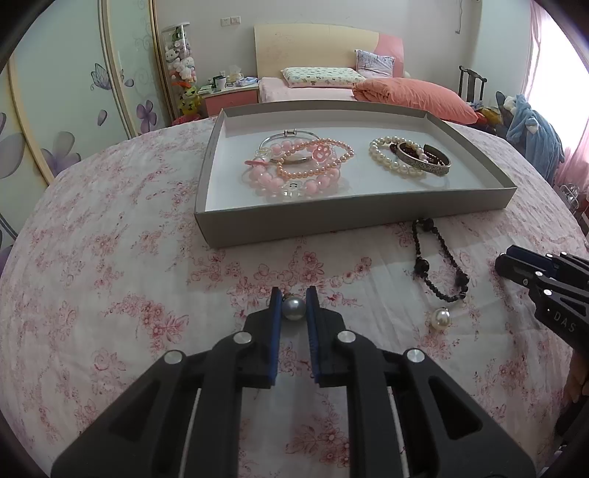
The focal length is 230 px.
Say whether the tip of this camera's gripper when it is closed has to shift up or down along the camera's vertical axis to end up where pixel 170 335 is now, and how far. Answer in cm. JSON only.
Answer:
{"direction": "down", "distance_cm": 2.2}

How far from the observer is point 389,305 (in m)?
0.124

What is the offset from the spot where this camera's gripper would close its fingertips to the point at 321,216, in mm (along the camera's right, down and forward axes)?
(18, -49, 11)

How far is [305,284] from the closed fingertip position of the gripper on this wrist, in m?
0.012

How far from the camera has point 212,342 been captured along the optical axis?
0.364 feet

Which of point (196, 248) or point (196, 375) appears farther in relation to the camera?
point (196, 248)

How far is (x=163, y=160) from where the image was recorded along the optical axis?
0.238m

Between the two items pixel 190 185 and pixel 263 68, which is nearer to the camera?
pixel 190 185

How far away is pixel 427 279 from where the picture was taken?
13.3 cm

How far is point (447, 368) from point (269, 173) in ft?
0.639

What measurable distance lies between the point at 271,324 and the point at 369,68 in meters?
2.301

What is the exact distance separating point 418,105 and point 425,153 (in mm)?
1040

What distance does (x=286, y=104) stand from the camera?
0.263 m

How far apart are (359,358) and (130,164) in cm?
33.7

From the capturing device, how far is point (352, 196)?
13.2cm

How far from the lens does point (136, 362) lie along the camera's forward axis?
97mm

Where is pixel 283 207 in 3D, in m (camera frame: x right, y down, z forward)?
(-0.006, -0.019, 0.130)

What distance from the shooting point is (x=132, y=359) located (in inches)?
3.84

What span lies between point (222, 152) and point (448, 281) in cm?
24.7

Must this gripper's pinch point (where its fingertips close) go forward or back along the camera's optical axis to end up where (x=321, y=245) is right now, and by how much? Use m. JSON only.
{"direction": "forward", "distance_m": 0.022}

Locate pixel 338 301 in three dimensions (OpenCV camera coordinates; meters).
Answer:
(0.026, 0.036, 0.127)

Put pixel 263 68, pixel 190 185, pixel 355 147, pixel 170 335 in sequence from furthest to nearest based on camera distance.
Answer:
pixel 263 68
pixel 355 147
pixel 190 185
pixel 170 335

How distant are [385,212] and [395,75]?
243.1 centimetres

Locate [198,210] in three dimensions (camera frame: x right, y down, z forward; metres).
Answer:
(-0.058, -0.018, 0.128)

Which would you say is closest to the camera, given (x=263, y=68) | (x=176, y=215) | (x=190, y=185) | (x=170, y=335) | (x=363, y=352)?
(x=363, y=352)

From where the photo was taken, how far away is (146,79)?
113.5 centimetres

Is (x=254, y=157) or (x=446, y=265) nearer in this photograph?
(x=446, y=265)
